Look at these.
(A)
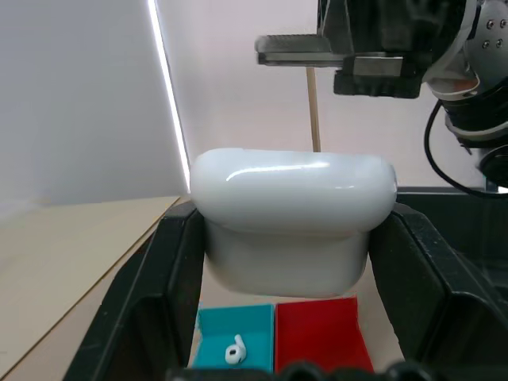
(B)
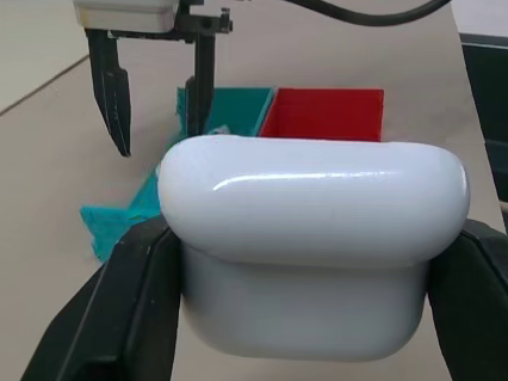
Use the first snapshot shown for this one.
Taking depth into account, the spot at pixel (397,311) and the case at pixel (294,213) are three centimetres apart.
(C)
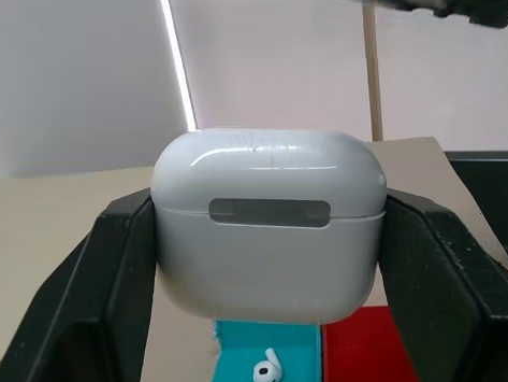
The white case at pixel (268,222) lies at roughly nine centimetres from the camera.
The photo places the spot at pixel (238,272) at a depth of nine centimetres.
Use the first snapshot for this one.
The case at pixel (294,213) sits seven centimetres from the camera.
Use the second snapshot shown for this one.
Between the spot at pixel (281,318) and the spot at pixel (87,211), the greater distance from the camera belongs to the spot at pixel (87,211).
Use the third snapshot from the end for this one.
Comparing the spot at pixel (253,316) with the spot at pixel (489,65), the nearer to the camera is the spot at pixel (489,65).
